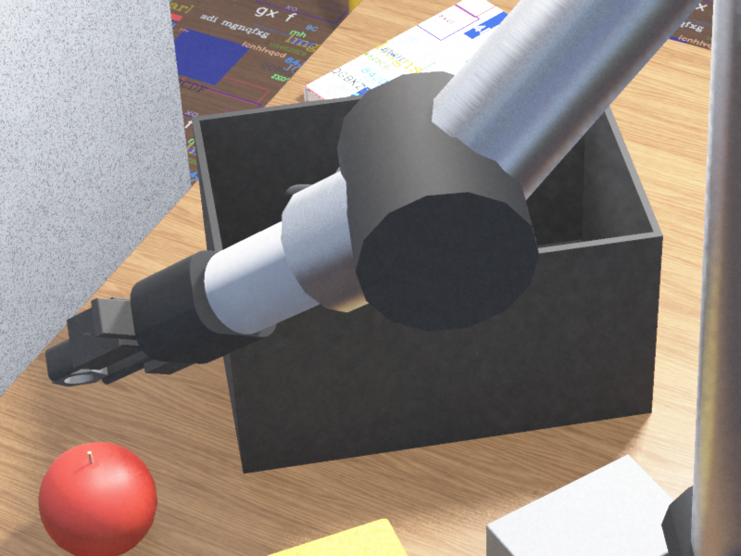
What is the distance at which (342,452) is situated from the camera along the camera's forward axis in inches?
62.86

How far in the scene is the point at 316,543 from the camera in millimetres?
1510

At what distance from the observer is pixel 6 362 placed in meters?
2.18

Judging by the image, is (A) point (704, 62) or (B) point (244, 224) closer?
(B) point (244, 224)

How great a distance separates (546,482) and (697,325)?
200 millimetres

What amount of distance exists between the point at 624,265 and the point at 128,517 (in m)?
0.38

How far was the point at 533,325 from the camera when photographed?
1.54 m

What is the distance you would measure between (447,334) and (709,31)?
165.1cm

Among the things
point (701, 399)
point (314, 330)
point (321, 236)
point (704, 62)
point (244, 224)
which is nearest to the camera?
point (321, 236)

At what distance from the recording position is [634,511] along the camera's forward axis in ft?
4.89

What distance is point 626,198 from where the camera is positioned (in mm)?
1583

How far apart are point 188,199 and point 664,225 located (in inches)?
15.22

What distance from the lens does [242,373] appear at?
60.20 inches

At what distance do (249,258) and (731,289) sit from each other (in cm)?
26.5

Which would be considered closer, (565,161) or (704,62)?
(565,161)

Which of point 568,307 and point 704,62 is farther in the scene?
point 704,62

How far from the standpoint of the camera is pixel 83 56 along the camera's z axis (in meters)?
2.15

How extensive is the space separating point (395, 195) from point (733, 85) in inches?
8.26

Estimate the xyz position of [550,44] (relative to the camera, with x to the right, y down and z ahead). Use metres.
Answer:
(0.078, -0.102, 0.972)

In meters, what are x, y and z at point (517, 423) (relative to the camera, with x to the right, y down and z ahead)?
(0.106, 0.105, 1.607)

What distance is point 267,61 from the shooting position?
3.08 m

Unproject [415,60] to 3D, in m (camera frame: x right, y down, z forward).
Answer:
(0.039, -0.188, 1.928)

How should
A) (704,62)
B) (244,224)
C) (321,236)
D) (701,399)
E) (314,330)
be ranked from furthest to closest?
(704,62) → (244,224) → (314,330) → (701,399) → (321,236)
